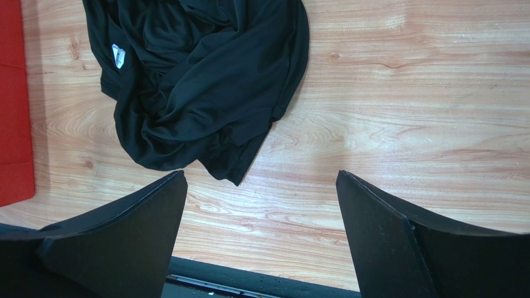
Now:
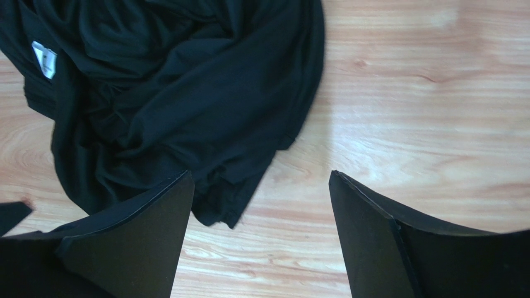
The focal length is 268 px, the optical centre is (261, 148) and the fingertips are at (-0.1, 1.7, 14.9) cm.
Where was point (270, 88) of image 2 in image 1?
[265, 68]
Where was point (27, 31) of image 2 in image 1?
[110, 37]
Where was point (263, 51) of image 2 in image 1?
[258, 41]
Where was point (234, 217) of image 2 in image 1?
[239, 176]
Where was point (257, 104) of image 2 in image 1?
[255, 81]
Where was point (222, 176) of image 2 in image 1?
[231, 141]
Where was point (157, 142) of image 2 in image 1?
[184, 106]
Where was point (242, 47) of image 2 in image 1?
[244, 37]
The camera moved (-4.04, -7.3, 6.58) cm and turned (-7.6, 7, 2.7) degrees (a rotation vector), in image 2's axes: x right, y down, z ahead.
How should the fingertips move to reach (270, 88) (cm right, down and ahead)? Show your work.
Same point in image 1: (265, 68)
Lens distortion: small
Corrected for the turn = (265, 68) rotated by (7.6, -7, -2.7) degrees = (227, 27)
Parallax in y = 27 - 88 = -61 px
Pixels from centre = 27 - 148 = -121 px
Depth = (focal length * move down - pixels from centre * move ahead) / parallax = (268 * (-7.3) - (-121) * 6.58) / (-61) = (-1956.4 - (-796.18)) / (-61) = -1160.22 / (-61) = 19.0 cm
Right of the camera = (x - centre x) * depth / focal length = (270 - 261) * 19.0 / 268 = 0.6 cm
Down from the camera = (y - centre y) * depth / focal length = (88 - 148) * 19.0 / 268 = -4.3 cm
Offset = (right, down, depth) - fingertips = (0.6, -4.3, 19.0) - (-0.1, 1.7, 14.9) = (0.7, -6.0, 4.1) cm
Between the fingers? no
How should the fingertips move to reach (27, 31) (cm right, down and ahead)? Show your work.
Same point in image 1: (110, 37)
Lens distortion: small
Corrected for the turn = (110, 37) rotated by (7.6, -7, -2.7) degrees = (43, -10)
Parallax in y = -10 - 31 = -41 px
Pixels from centre = -10 - 148 = -158 px
Depth = (focal length * move down - pixels from centre * move ahead) / parallax = (268 * (-7.3) - (-158) * 6.58) / (-41) = (-1956.4 - (-1039.64)) / (-41) = -916.76 / (-41) = 22.4 cm
Right of the camera: about -19.8 cm
Down from the camera: about -9.9 cm
Offset = (right, down, depth) - fingertips = (-19.8, -9.9, 22.4) - (-0.1, 1.7, 14.9) = (-19.7, -11.6, 7.5) cm
Between the fingers? no
